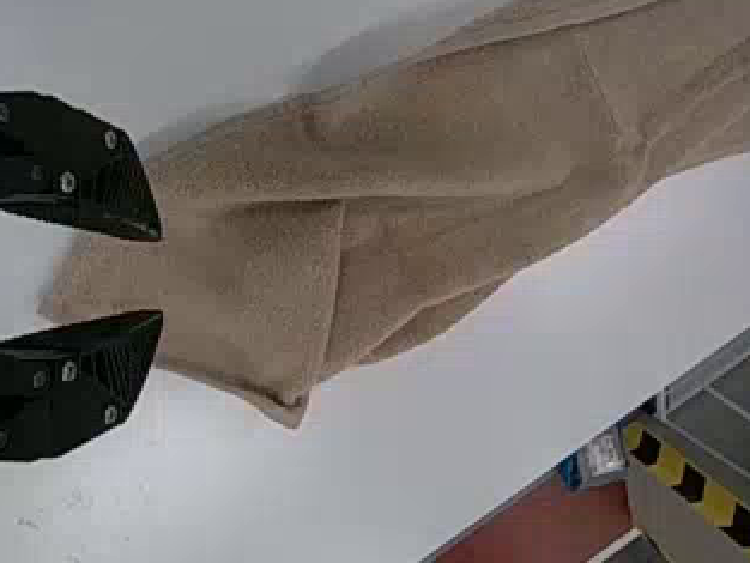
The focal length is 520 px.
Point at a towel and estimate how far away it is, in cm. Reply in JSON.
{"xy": [360, 204], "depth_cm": 33.8}
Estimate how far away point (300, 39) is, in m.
0.287
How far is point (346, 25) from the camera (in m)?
0.291
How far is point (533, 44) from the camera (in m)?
0.336
